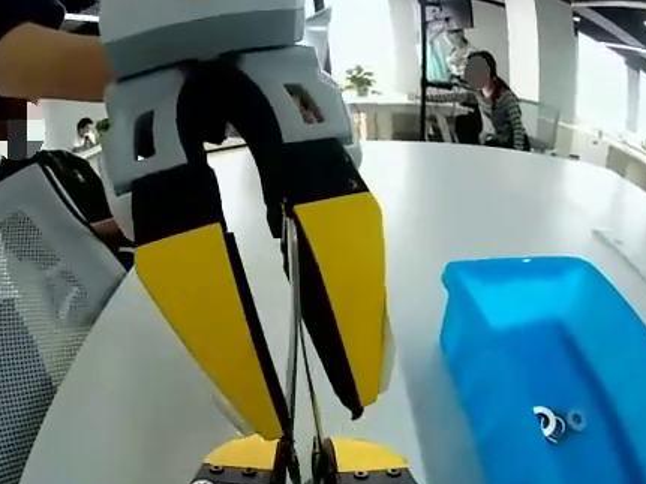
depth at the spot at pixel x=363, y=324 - 2.5 inches
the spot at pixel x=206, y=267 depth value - 2.3 inches
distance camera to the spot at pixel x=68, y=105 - 113.6 inches
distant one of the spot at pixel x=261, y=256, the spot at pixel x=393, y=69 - the spot at pixel x=393, y=69
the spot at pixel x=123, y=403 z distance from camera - 5.7 inches
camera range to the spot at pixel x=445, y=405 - 5.5 inches
